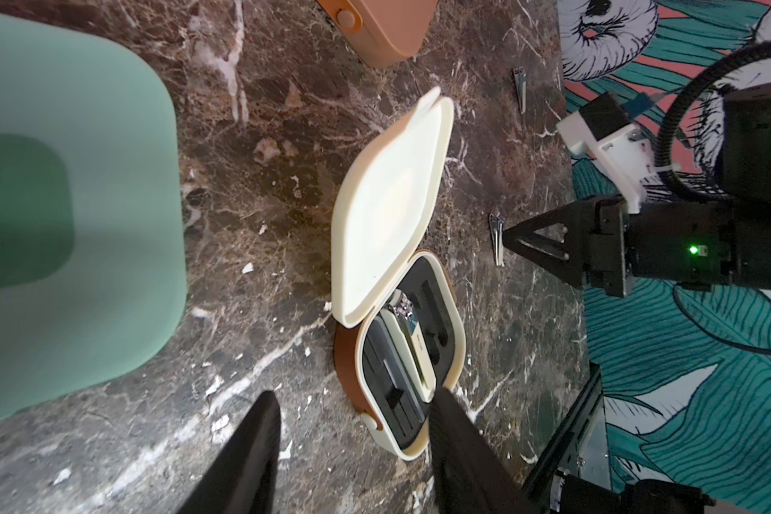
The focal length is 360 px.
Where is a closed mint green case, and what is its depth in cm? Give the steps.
Location: (16, 171)
Opposite edges: (18, 19), (18, 410)
Apparent size = 410 - 19 = 391 px
Real size: about 10.5 cm
Distance from the camera = focal length * real size / apparent size = 360 * 10.5 / 391 = 9.7 cm
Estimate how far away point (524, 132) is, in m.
0.474
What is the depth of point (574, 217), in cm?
29.7
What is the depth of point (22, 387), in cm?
10.0
